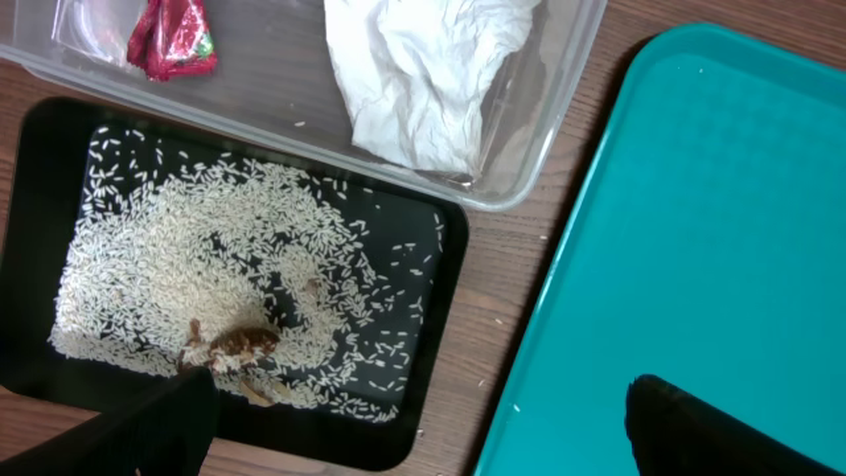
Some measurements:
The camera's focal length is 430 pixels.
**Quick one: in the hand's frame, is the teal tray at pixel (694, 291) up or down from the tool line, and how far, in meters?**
The up/down offset of the teal tray at pixel (694, 291) from the tool axis, in gripper coordinates, is 0.098 meters down.

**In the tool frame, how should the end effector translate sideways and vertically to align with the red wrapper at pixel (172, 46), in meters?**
You'd move 0.154 meters to the left and 0.063 meters up.

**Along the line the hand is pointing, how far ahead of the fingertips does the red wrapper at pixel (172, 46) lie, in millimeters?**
215 millimeters along the approach axis.

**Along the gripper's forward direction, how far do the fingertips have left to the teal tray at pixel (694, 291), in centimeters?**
Roughly 19.1 centimeters.

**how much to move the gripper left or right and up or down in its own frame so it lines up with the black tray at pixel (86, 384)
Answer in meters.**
To line the gripper up with the black tray at pixel (86, 384) in its own frame, it should move 0.241 meters to the left and 0.155 meters down.

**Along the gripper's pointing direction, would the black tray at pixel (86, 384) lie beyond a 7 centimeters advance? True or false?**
True.

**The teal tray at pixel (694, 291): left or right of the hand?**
For the teal tray at pixel (694, 291), it's right.

